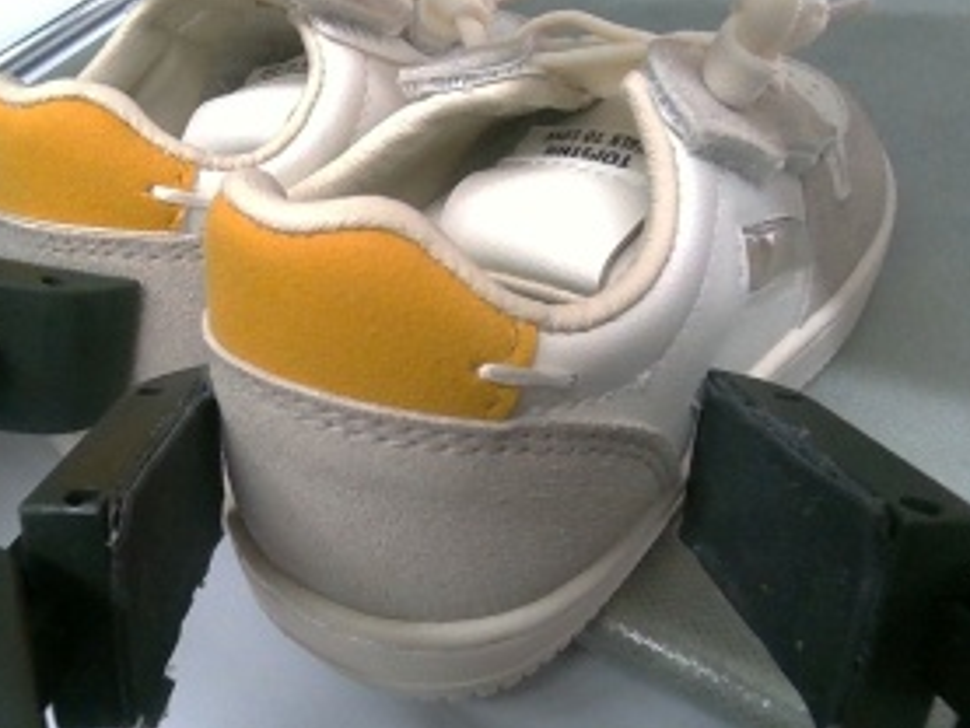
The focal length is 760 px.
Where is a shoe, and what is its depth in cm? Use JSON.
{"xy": [488, 292], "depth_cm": 7.8}
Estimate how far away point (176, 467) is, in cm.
7.8
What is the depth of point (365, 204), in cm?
8.1
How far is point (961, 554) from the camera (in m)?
0.063
